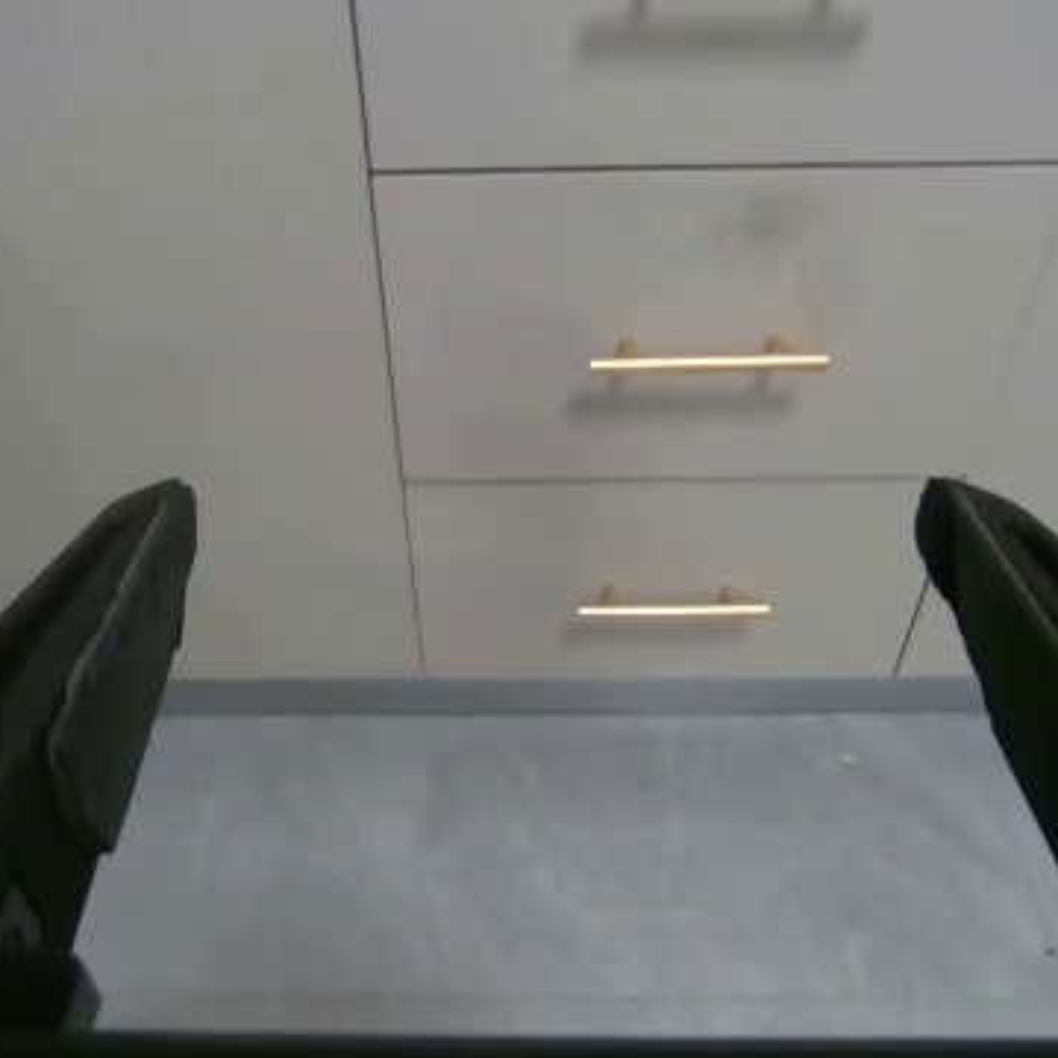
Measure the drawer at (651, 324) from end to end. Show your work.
Physical span ~ 39.2 cm
Edges: (393, 327), (1019, 320)
Span in pixels = sqrt((1019 - 393)**2 + (327 - 320)**2) = 626 px
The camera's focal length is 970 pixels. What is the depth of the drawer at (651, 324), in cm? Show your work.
Depth = focal length * physical span / span in pixels = 970 * 39.2 / 626 = 60.7 cm
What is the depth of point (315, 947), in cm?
73.7
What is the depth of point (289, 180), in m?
0.545
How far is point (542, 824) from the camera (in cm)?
81.5
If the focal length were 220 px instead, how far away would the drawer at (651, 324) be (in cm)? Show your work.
Depth = focal length * physical span / span in pixels = 220 * 39.2 / 626 = 13.8 cm
